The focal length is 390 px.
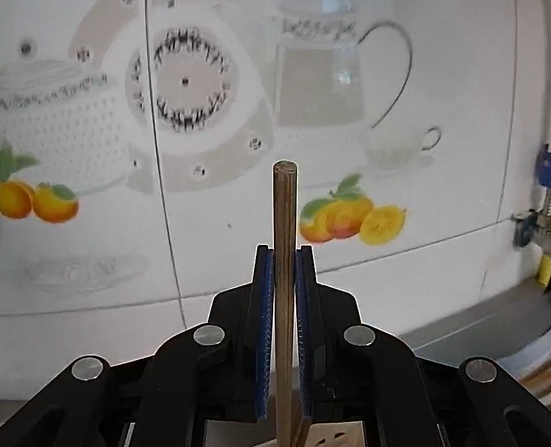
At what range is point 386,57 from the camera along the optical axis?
0.27 meters

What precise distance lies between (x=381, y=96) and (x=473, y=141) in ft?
0.38

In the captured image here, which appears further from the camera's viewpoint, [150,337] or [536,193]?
[536,193]

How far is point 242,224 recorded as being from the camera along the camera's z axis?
11.48 inches

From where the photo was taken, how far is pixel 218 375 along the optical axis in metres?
0.08

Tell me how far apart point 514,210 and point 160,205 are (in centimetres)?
37.0

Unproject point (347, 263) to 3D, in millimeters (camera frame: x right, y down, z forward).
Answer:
(62, 35, 338)

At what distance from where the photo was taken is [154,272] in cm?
28.7

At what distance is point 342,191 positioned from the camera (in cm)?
30.6

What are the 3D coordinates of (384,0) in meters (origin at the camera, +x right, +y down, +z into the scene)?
(0.081, -0.163, 0.249)

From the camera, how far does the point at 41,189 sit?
0.24 m

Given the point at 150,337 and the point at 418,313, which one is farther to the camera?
the point at 418,313

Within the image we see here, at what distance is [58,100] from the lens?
0.22 meters

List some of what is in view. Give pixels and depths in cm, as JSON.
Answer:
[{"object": "wooden chopstick", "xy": [282, 256], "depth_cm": 11.4}]

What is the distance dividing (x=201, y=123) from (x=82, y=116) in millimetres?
80

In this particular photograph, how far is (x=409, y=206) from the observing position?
0.33 meters

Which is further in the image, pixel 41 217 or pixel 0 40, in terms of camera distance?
pixel 41 217

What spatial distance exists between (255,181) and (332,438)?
0.723ft
